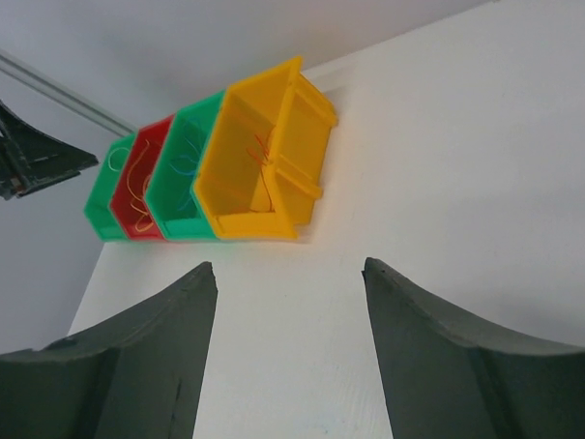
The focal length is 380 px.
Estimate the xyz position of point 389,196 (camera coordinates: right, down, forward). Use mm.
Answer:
(87, -20, 339)

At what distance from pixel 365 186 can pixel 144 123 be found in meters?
0.600

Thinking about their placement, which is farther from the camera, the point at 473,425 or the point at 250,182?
the point at 250,182

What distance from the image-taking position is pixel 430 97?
35.1 centimetres

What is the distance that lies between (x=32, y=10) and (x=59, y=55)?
0.096 metres

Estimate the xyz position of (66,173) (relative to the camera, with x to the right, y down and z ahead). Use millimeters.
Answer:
(-259, -52, 429)

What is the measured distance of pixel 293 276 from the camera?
37.8 cm

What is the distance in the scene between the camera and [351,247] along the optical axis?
345 millimetres

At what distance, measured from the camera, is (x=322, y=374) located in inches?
12.30

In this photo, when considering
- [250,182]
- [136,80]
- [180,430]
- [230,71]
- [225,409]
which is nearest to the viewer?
[180,430]

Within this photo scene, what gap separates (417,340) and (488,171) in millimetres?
242

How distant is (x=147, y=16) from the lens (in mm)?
491

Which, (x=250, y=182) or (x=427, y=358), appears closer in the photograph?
(x=427, y=358)

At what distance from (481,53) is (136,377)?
372mm

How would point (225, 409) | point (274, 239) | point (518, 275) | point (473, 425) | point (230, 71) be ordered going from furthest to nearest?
point (230, 71)
point (274, 239)
point (225, 409)
point (518, 275)
point (473, 425)

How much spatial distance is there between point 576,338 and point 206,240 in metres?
0.409

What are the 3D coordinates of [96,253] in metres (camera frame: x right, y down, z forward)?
(-0.421, 0.074, 0.803)

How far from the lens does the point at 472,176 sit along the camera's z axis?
0.294 m

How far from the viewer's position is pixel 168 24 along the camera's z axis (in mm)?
493

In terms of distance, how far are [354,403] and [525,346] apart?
0.820ft

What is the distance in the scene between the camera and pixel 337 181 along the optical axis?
1.272 ft

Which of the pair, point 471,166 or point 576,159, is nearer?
point 576,159

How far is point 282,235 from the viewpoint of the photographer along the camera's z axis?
0.365 m
